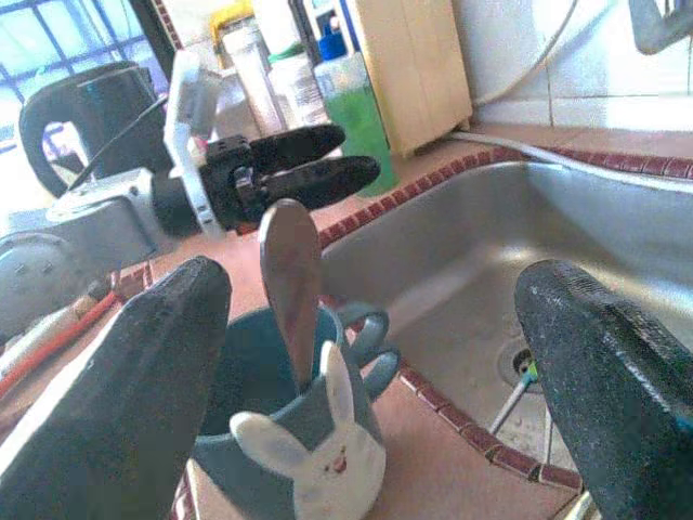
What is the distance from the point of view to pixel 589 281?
83 mm

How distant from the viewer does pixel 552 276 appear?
0.087 meters

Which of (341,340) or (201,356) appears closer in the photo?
(201,356)

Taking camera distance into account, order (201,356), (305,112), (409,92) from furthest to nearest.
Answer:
(305,112), (409,92), (201,356)

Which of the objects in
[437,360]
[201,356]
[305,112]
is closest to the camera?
[201,356]

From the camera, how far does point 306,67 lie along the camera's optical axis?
81.2 centimetres

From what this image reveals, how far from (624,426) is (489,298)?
0.534 m

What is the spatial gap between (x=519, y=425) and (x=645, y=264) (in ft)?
0.725

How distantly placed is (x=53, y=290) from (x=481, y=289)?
491 mm

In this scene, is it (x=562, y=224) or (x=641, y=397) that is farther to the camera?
(x=562, y=224)

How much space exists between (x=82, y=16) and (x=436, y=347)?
1.138 m

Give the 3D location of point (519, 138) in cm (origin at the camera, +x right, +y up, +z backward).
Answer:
(23.0, 15.9, -58.4)

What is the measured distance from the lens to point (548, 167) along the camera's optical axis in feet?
1.677

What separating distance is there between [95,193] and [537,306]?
274 mm

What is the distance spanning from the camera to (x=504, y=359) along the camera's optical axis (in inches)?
19.06

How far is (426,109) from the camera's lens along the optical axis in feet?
2.011

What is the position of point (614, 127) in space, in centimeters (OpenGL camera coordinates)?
(31.4, 15.2, -51.1)

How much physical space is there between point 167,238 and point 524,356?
1.269ft

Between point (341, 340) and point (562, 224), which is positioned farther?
point (562, 224)

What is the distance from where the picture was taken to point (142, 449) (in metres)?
0.062

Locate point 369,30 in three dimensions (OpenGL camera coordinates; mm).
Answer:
(27, 284, -546)

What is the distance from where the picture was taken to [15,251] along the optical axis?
247 mm

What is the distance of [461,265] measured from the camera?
61.0 cm
